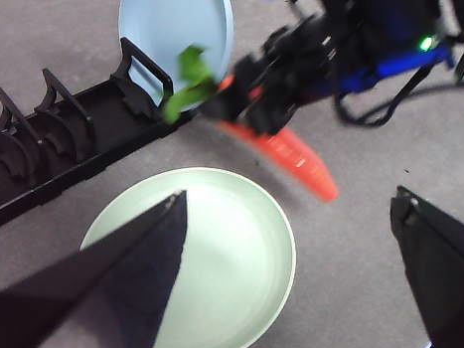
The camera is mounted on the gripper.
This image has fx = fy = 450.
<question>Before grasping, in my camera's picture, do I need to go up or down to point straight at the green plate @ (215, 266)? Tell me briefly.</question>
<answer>Nudge it down.</answer>
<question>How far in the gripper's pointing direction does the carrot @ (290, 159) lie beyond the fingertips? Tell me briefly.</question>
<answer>12.1 inches forward.</answer>
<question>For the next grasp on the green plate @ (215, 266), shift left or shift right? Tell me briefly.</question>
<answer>Left, no doubt.</answer>
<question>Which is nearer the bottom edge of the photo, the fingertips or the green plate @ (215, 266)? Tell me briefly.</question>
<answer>The green plate @ (215, 266) is nearer the bottom of the photo than the fingertips.</answer>
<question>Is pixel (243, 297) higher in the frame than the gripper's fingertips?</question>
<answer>No.</answer>
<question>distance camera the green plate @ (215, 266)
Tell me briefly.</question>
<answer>Around 17.2 inches.</answer>
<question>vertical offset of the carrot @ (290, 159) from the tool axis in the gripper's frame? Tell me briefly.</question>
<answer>Go 5.5 inches down.</answer>
